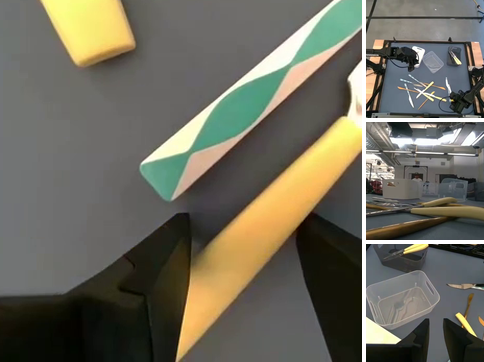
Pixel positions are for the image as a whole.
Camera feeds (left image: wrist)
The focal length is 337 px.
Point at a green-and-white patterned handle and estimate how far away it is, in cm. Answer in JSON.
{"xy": [272, 91], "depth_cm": 8.5}
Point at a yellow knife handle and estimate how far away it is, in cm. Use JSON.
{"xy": [288, 204], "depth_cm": 9.1}
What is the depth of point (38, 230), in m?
0.115
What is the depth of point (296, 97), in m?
0.092
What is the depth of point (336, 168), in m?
0.089
